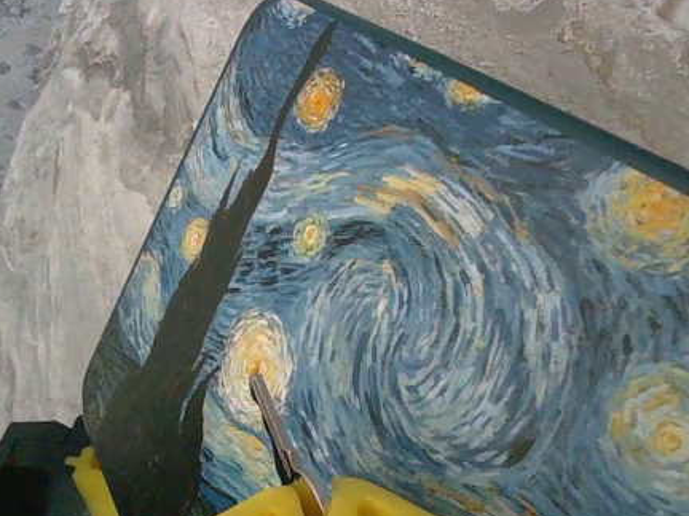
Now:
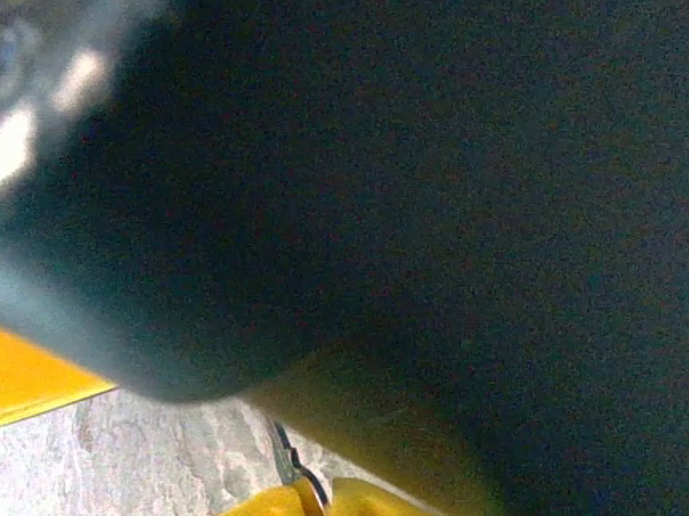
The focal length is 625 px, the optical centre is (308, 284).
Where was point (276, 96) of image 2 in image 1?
out of view
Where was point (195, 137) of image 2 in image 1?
out of view
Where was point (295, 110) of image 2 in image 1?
out of view
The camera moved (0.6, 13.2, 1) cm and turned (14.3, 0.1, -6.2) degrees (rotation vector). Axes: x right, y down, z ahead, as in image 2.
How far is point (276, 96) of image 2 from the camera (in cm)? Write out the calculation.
In image 1: out of view, so can't triangulate
Depth by eye ≈ 3.4 cm
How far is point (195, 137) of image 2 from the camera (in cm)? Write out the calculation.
In image 1: out of view, so can't triangulate
Depth by eye ≈ 3.4 cm
